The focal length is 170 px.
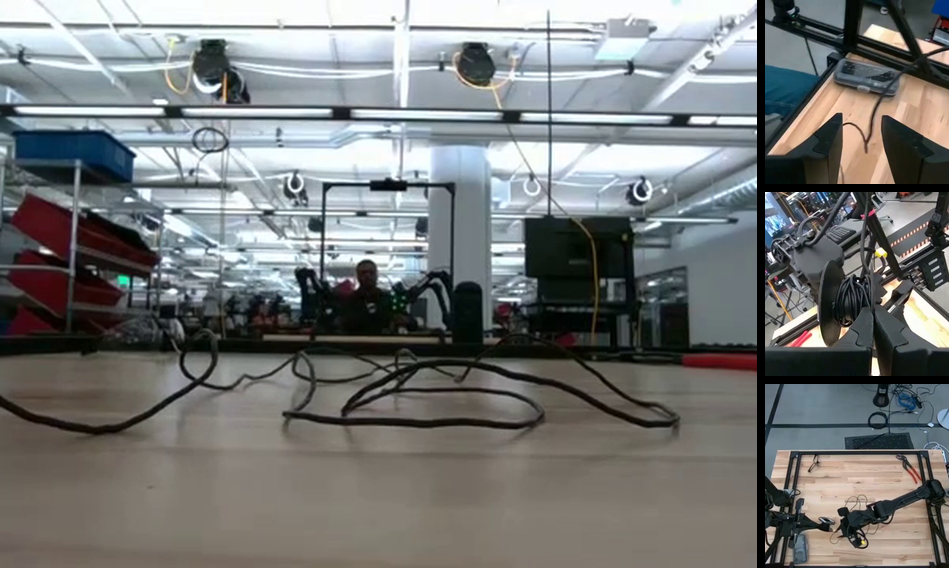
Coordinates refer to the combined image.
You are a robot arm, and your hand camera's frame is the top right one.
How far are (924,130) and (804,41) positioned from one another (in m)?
1.563

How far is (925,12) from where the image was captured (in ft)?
7.544

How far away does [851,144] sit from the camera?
31.9cm

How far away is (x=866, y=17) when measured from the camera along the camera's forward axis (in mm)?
2064

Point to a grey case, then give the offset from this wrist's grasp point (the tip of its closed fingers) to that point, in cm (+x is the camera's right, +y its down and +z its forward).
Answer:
[866, 81], offset (1.8, -4.5, 27.8)

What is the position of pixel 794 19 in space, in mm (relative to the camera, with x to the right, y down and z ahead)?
(-202, -234, 519)

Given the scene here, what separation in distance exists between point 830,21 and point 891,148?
6.709ft

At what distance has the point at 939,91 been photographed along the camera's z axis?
431 mm

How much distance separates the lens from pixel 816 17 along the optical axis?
194.2 cm

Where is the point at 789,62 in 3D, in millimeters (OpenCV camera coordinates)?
(-607, -267, 1442)

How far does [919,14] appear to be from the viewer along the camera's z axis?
2.261m

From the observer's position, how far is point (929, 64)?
1.387 feet

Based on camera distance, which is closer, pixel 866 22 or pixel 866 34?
pixel 866 34

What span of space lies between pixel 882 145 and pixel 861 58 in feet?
0.819

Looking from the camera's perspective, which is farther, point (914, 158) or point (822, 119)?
point (822, 119)

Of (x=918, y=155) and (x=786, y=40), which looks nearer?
(x=918, y=155)

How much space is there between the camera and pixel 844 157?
0.992 ft

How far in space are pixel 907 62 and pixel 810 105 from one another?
0.290 m
